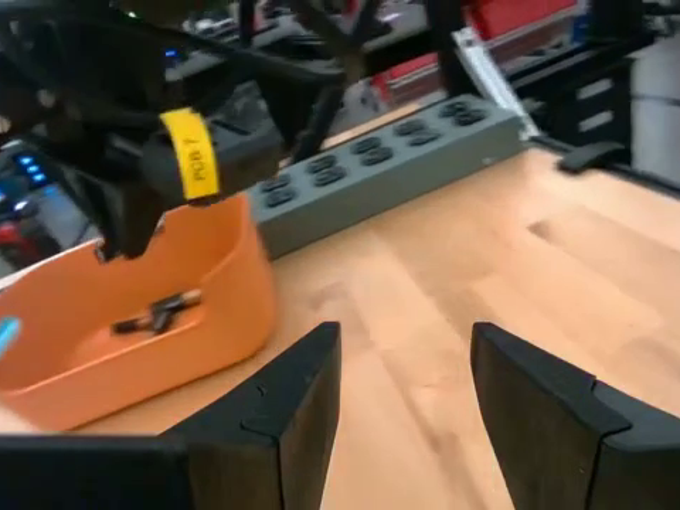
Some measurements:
depth of the spot at pixel [609, 412]
[mm]
60 mm.
In this picture, how far from the camera is the spot at pixel [337, 111] in mm?
493 mm.
If you stretched a string from the spot at pixel [536, 320] straight to the spot at pixel [609, 412], how long would it be in mm?
212 mm.
ok so the spot at pixel [429, 441] and the spot at pixel [445, 145], which one is further away from the camera in this shot
The spot at pixel [445, 145].
So how far is the spot at pixel [337, 111] from the spot at pixel [605, 393] in mm?
463 mm.
i need the depth for the spot at pixel [536, 320]
[mm]
258 mm.
